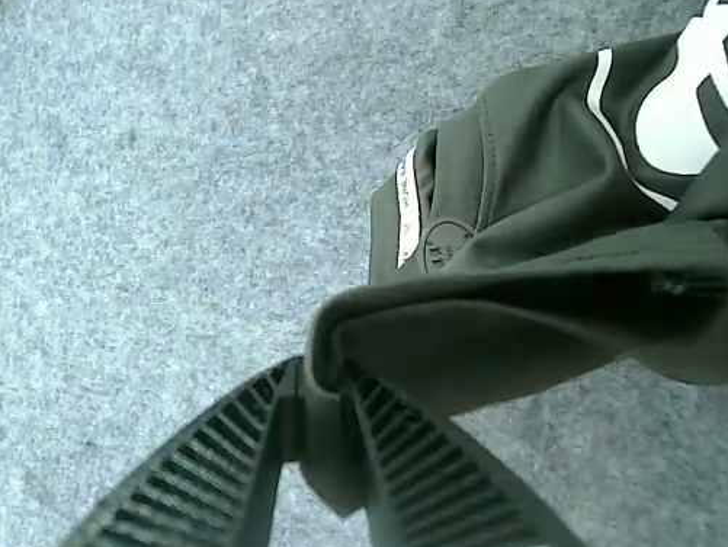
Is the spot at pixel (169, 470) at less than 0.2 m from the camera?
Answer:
Yes.
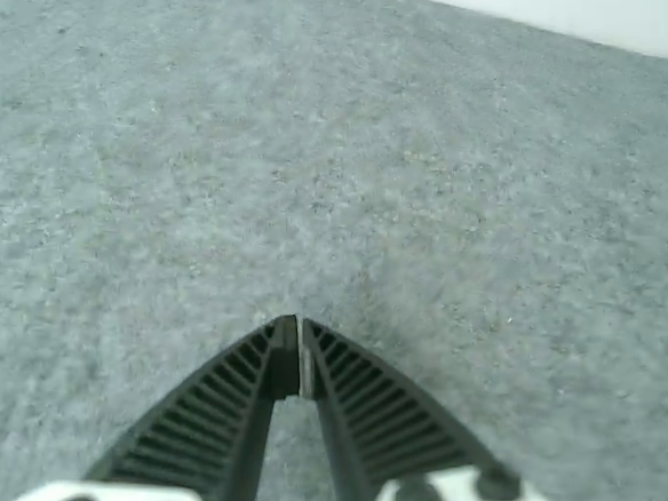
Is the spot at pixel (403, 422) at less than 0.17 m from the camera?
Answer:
Yes.
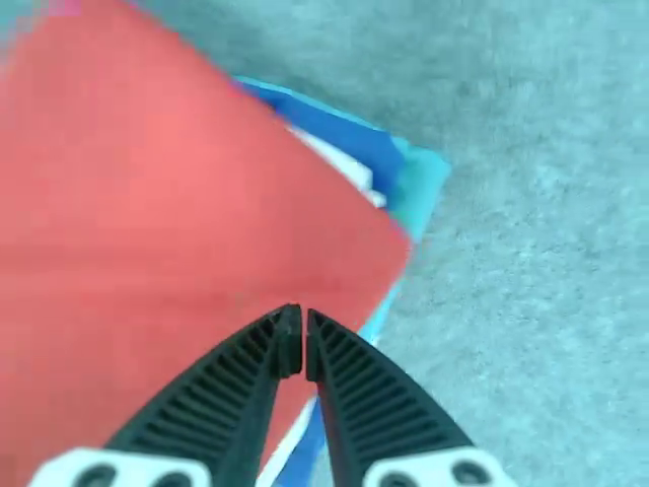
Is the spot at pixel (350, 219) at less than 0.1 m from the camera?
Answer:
No.
